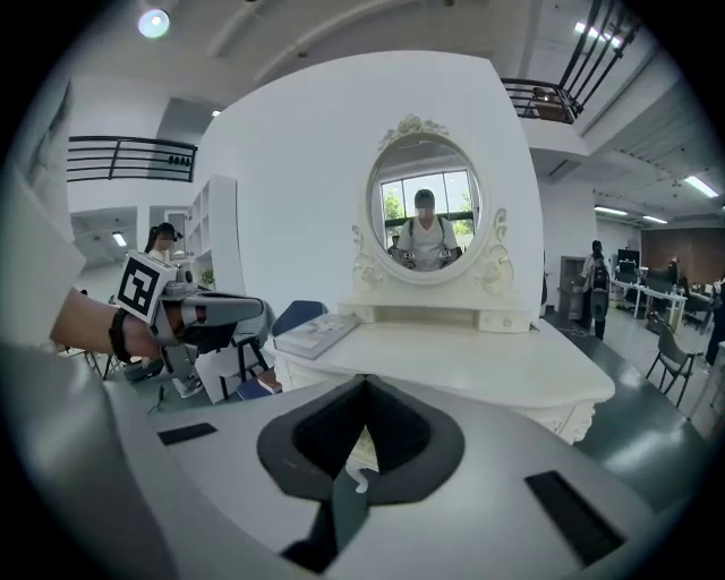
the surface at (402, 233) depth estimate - 691 millimeters
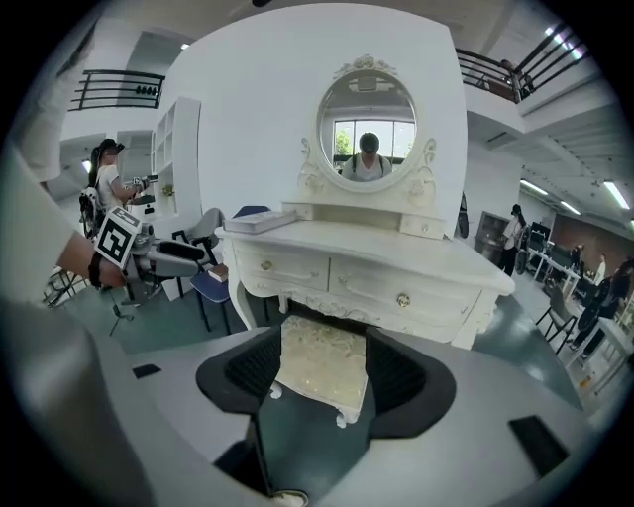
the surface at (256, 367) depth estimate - 74 millimeters
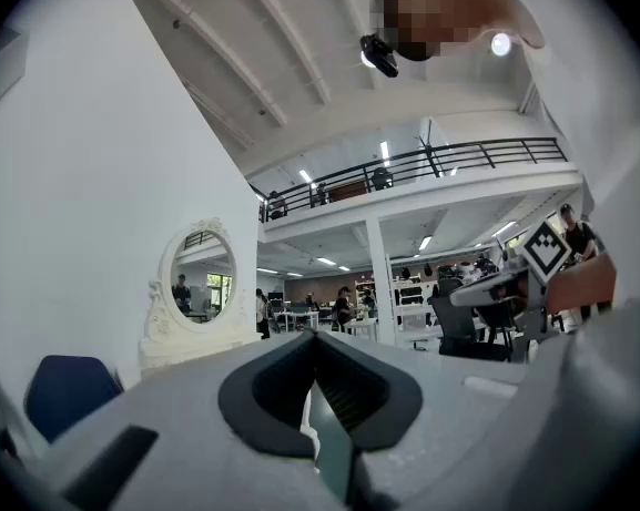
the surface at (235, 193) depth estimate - 1201 millimeters
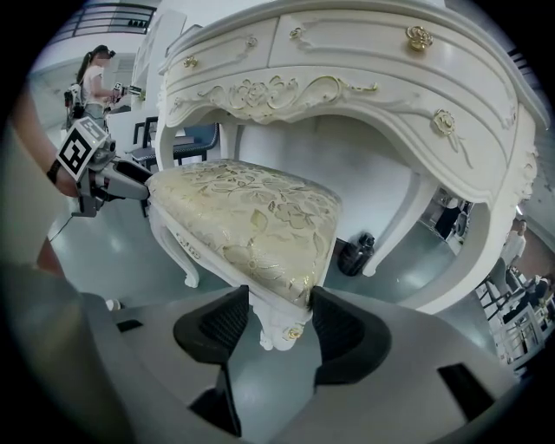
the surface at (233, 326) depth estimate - 80 millimeters
